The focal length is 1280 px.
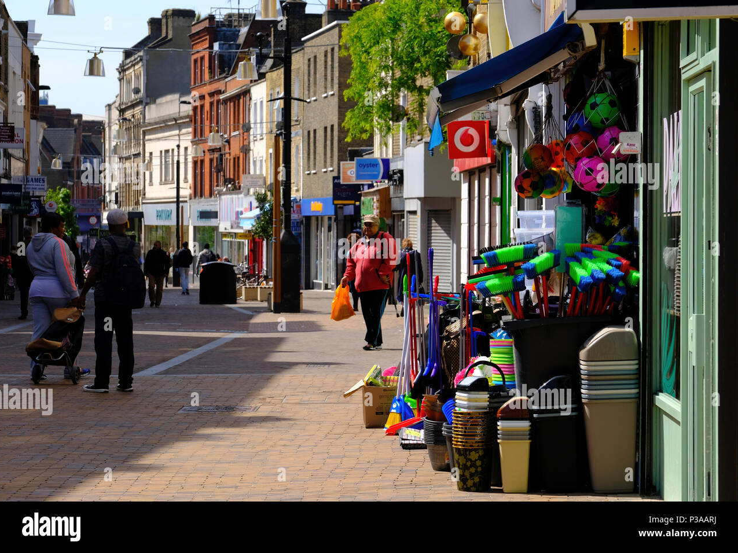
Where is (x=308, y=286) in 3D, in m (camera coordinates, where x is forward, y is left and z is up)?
(58.66, 2.77, -0.47)

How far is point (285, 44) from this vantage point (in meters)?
30.5

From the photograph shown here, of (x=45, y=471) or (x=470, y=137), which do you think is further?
(x=470, y=137)

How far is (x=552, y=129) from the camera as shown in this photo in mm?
13585

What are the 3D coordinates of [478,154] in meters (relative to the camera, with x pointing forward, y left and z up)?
(22.84, -1.97, 2.18)

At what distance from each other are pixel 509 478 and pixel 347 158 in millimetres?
47611

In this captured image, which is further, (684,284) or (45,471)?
(45,471)

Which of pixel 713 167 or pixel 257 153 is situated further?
pixel 257 153

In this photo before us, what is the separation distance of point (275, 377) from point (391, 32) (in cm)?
2061

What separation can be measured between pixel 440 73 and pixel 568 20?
29089mm

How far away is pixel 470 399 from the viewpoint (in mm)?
8031

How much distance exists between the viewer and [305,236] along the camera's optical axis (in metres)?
60.3

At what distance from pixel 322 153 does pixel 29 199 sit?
587 inches

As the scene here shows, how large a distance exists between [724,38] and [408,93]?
35.1 m

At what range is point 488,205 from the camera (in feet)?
86.3

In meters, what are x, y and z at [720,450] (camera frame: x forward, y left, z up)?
(6.51, -1.80, -0.89)

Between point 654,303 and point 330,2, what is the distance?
52.9 meters

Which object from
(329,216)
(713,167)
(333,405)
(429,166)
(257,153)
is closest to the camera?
(713,167)

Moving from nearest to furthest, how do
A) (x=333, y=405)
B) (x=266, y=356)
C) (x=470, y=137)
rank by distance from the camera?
(x=333, y=405) < (x=266, y=356) < (x=470, y=137)

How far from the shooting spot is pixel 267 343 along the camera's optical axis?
2078cm

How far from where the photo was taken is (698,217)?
6898 mm

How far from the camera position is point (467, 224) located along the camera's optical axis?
95.8 ft

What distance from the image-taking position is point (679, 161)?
24.3ft
